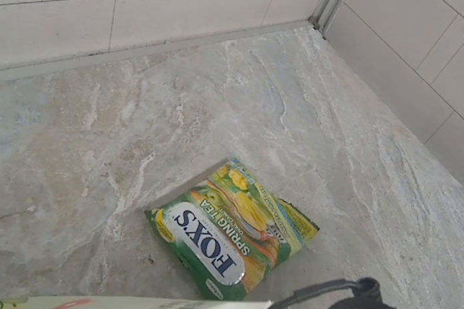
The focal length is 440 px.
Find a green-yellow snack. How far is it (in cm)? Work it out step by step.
Location: (233, 229)
Edges: (203, 181), (266, 271)
Span in pixels = sqrt((266 - 203)**2 + (271 - 181)**2) = 110 px
Actual span ~ 11.5 cm
Depth = focal length * actual span / span in pixels = 440 * 11.5 / 110 = 46.0 cm
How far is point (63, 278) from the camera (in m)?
0.41
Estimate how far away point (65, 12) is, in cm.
57.1
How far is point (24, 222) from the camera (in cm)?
43.3
